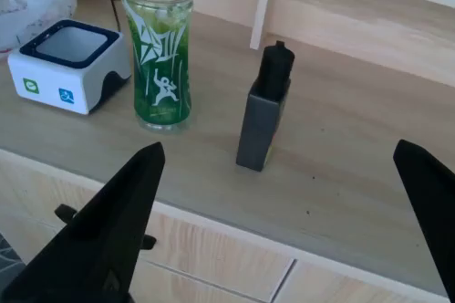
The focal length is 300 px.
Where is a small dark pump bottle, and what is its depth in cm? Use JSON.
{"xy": [267, 93], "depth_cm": 29.8}
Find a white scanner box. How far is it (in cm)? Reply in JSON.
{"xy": [69, 67], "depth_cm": 34.8}
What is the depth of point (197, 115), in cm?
42.3
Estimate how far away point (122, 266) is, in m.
0.083
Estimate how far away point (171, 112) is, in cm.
35.9
